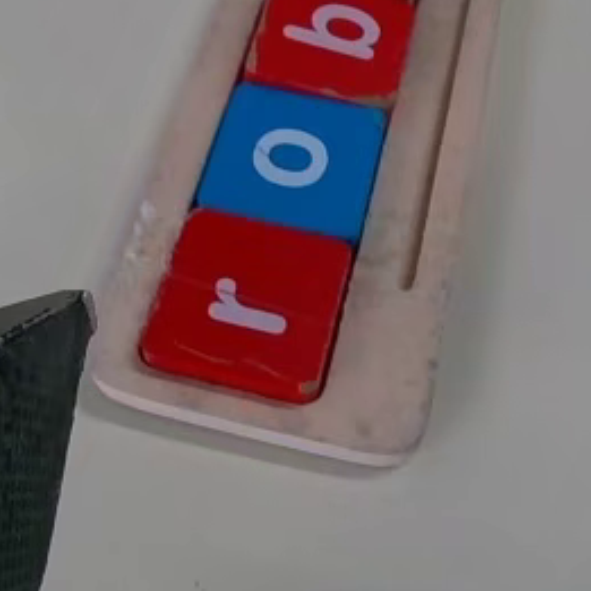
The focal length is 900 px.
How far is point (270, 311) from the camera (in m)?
0.155
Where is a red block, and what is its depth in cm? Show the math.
Position in the image: (252, 293)
Opposite edges: (162, 283), (335, 327)
Size in pixels = √((335 - 162)² + (327 - 283)²) = 179 px
Physical size ≈ 3.1 cm
Depth = focal length × physical size / size in pixels = 900 × 3.1 / 179 = 15.6 cm
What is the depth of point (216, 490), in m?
0.146
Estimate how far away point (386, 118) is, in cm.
18.1
